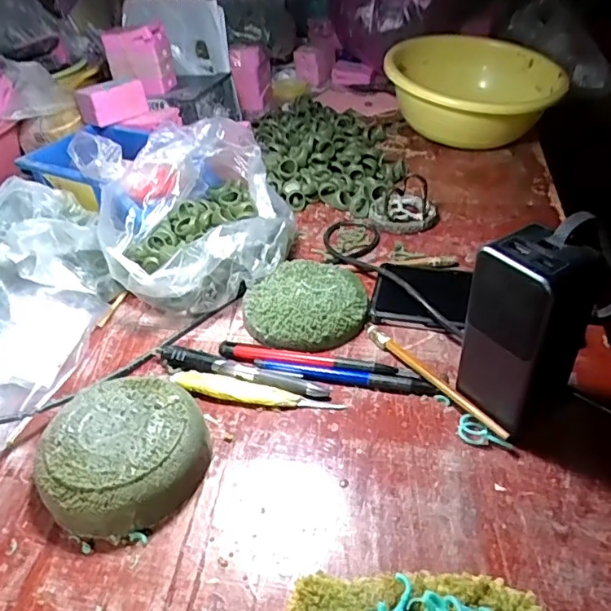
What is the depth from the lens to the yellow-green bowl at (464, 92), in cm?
77.1
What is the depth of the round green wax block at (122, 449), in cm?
35.4
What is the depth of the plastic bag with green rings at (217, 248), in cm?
53.0
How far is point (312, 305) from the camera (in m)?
0.461
